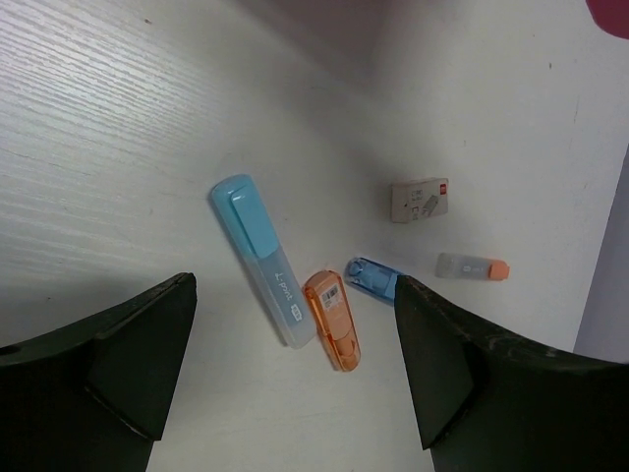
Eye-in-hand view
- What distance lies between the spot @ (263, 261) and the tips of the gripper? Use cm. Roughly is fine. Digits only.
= 7
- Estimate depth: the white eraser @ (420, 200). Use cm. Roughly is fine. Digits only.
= 30
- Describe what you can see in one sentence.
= Several small stationery-like items, including a long blue-and-clear case, an orange item, a small blue item, a little white block and a clear tube with an orange cap, lie on a pale surface in front of two dark gripper fingers.
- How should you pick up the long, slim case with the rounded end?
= Line your fingers up across its narrow width and close them gently around its middle, without knocking the item next to it.
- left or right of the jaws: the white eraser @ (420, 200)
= right
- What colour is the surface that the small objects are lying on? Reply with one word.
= White
